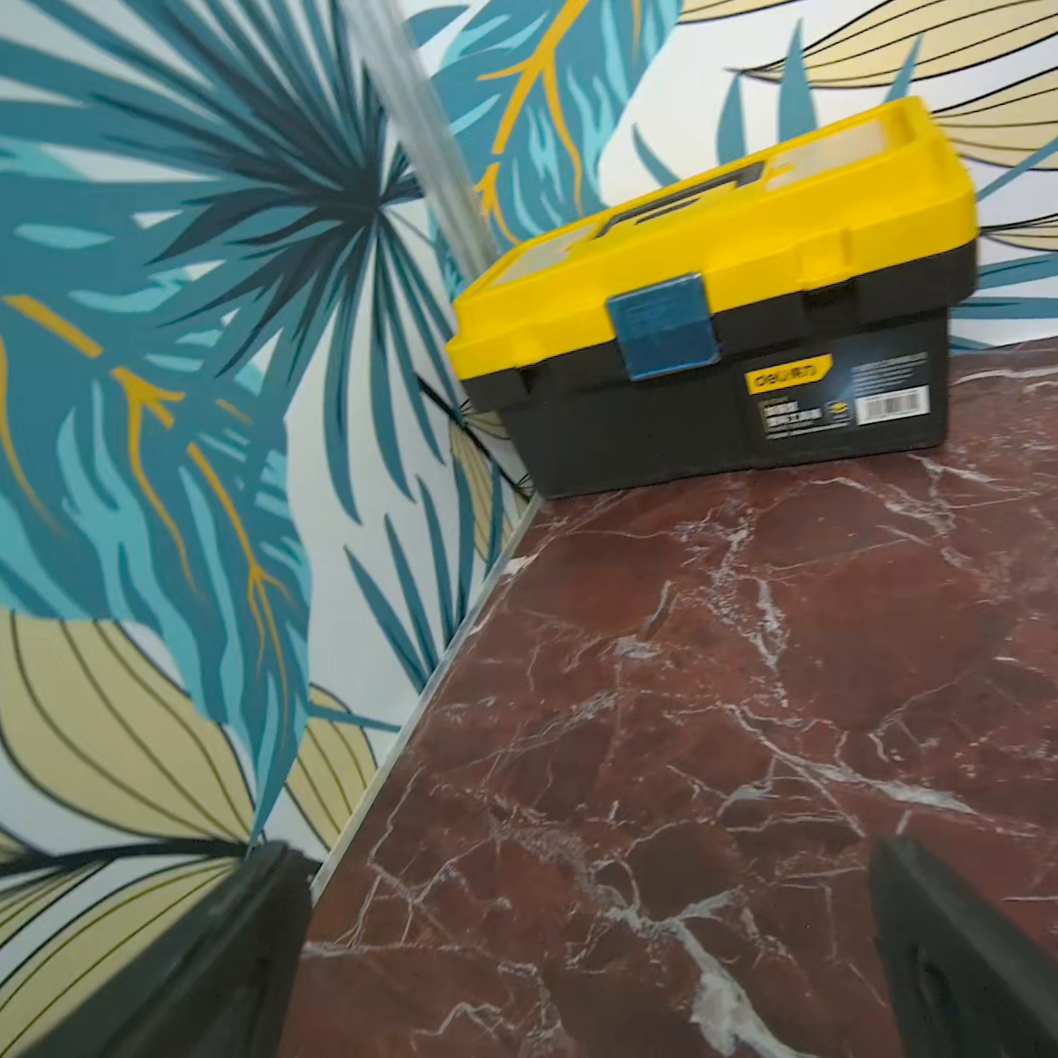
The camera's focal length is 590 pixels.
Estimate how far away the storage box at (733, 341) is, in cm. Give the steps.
True span ≈ 32.9 cm
Endpoints: (508, 427), (974, 250)
Span in pixels = √((974 − 508)² + (427 − 250)²) = 498 px
Depth = focal length × true span / span in pixels = 590 × 32.9 / 498 = 39.0 cm
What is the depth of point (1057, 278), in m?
0.457
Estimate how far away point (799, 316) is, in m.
0.363
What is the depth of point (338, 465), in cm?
43.3
